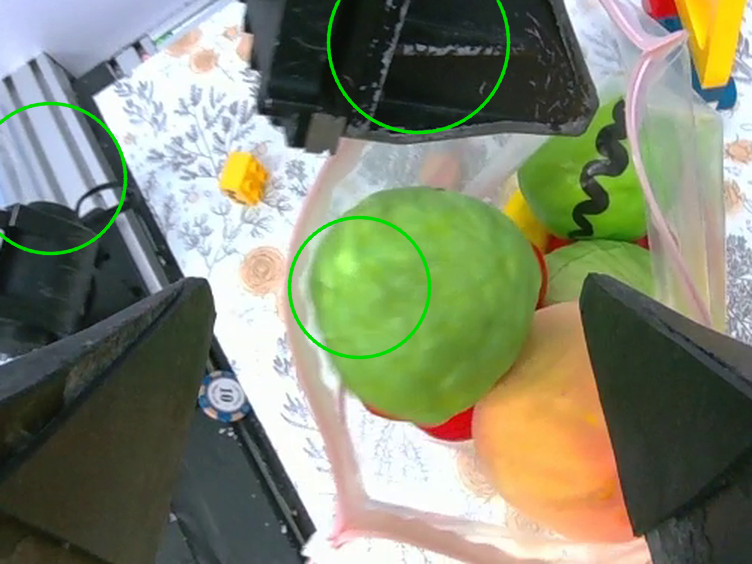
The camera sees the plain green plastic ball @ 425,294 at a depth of 17.0 cm.
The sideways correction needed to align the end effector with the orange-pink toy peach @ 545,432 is 4.4 cm to the right.
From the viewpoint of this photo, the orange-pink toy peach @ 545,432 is 19.2 cm away.
